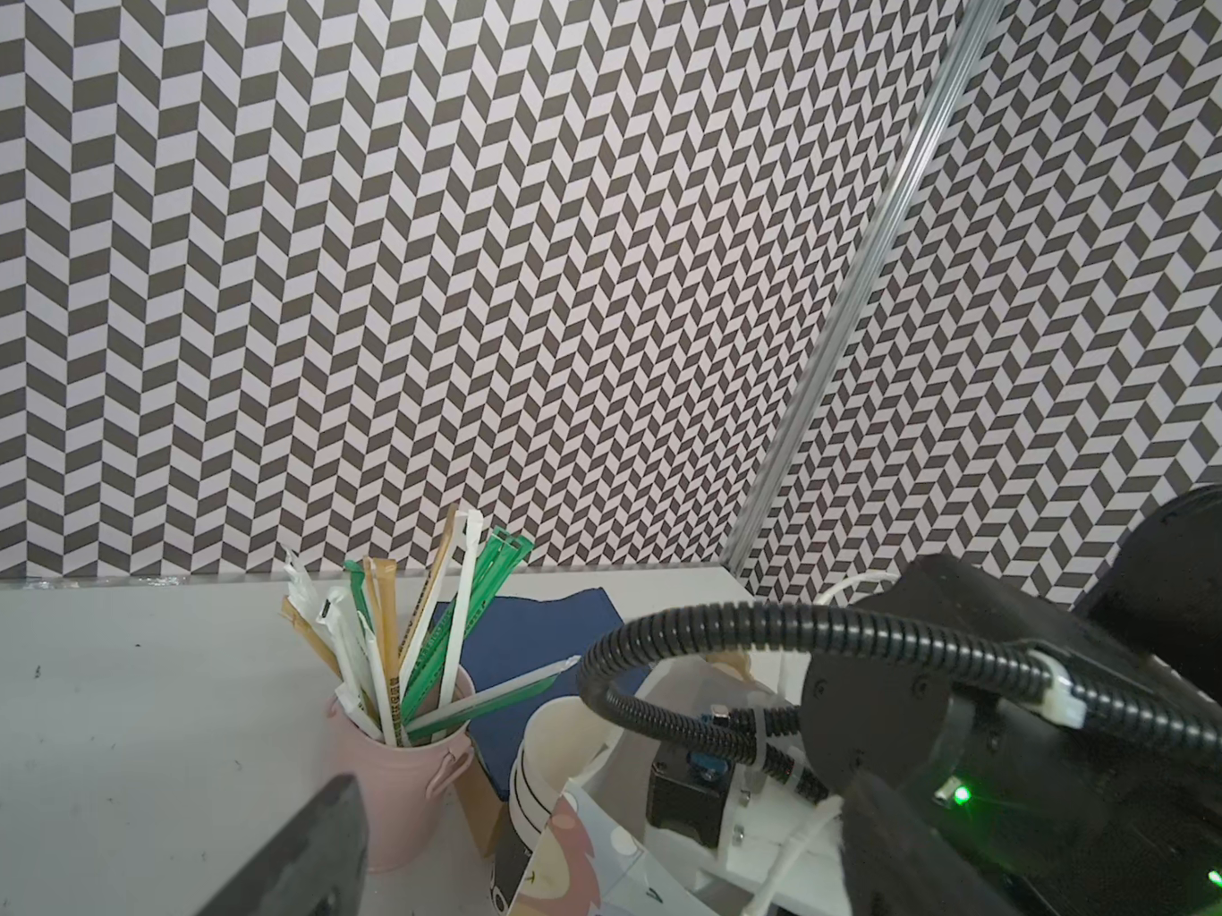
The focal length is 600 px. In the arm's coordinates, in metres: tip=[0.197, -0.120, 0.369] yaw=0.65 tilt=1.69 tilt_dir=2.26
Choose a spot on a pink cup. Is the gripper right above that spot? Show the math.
Pink cup: pixel (404, 778)
Where the gripper would land: below the picture
Error right in the picture ≈ -0.029 m
Error up in the picture ≈ 0.233 m
Picture right, in the arm's axes = (cos(yaw), sin(yaw)) = (cos(0.65), sin(0.65)) = (0.796, 0.605)
Picture up, in the arm's axes = (-sin(yaw), cos(yaw)) = (-0.605, 0.796)
Move = error right × picture right + error up × picture up = -0.029 × (0.796, 0.605) + 0.233 × (-0.605, 0.796) = (-0.164, 0.168) m
Target = tip + move = (0.197, -0.120) + (-0.164, 0.168) = (0.033, 0.048) m
Length of the move = √((-0.164)² + 0.168²) = 0.235 m
Lined up (within 0.02 m)? 0.235 ≥ 0.02, so no
